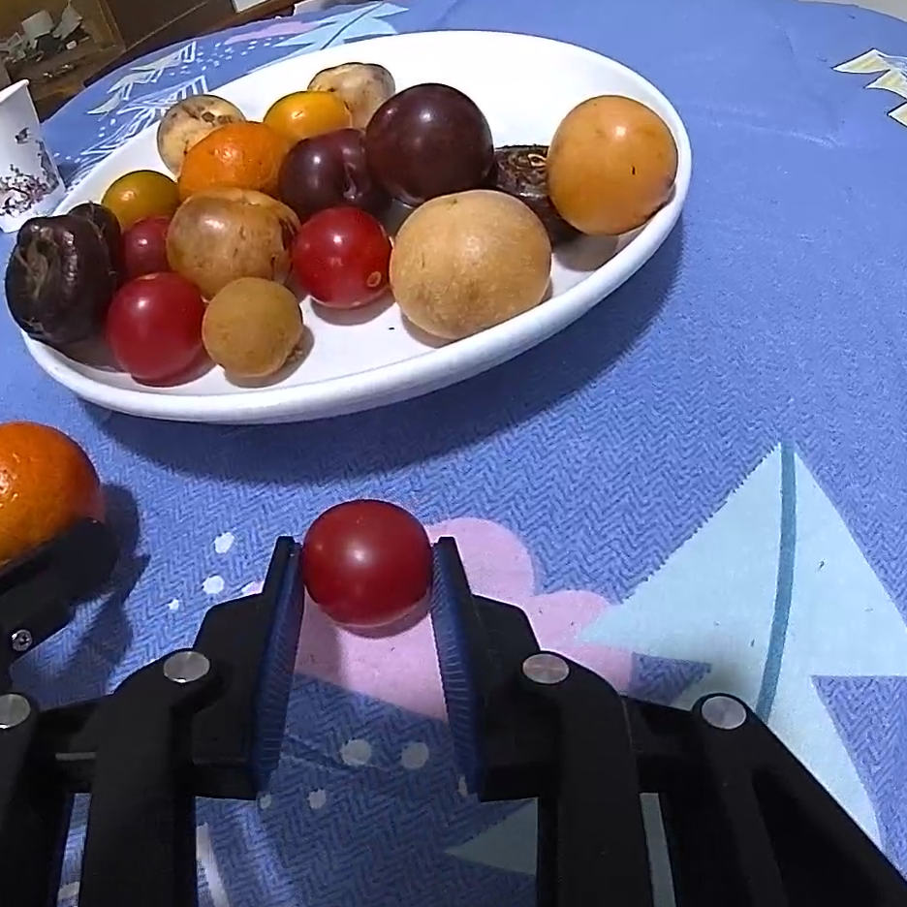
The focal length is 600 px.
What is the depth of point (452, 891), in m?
0.09
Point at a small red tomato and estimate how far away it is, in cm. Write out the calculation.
Position in the image: (366, 564)
Opposite edges: (366, 500), (366, 628)
Apparent size = 628 − 500 = 128 px
Actual size ≈ 2.6 cm
Distance from the camera = focal length × actual size ÷ apparent size = 600 × 2.6 ÷ 128 = 12.2 cm
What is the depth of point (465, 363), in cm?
12.3
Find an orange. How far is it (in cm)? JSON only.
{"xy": [16, 481], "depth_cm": 12.2}
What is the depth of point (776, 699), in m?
0.09
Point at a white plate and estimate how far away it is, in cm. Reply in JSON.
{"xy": [522, 82], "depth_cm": 23.8}
